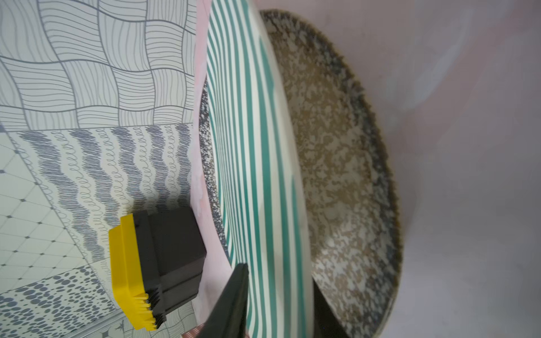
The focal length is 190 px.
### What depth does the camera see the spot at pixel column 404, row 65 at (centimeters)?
approx. 8.5 centimeters

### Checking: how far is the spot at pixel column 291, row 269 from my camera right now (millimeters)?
approx. 70 millimeters

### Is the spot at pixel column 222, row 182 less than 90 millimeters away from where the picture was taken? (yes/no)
no

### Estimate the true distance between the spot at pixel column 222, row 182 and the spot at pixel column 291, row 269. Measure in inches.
approx. 6.8 inches

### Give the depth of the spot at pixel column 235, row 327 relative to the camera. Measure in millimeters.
approx. 67 millimeters

